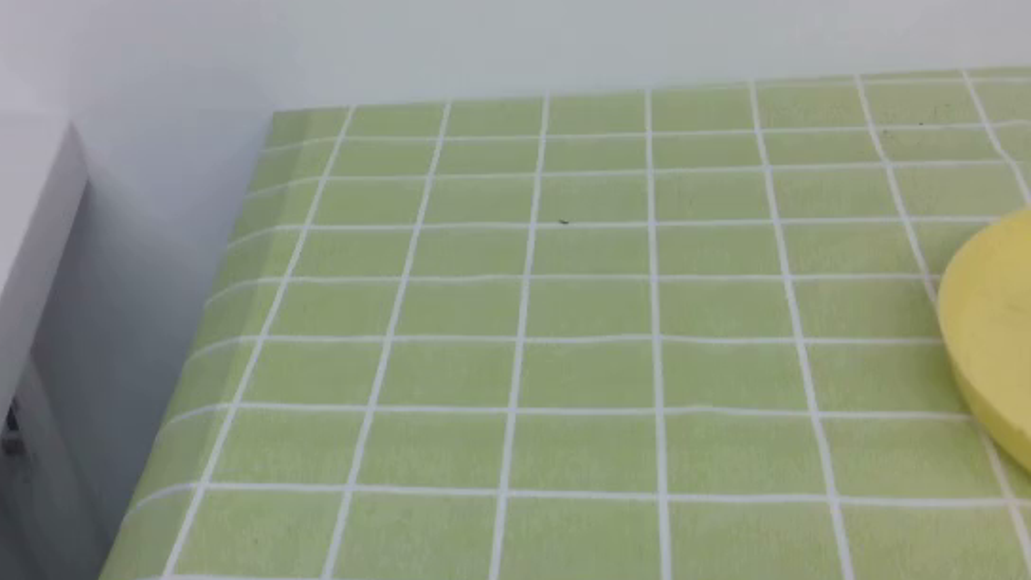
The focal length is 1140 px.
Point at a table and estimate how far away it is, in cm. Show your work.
Pixel: (442, 505)
Edges: (148, 457), (1001, 457)
Span in the image = 1001 - 148 = 853 px
Actual span ~ 28.4 cm
Depth = focal length * actual span / span in the image = 1140 * 28.4 / 853 = 38.0 cm
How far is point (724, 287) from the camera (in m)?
0.447
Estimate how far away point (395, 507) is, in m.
0.371
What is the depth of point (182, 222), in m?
0.650
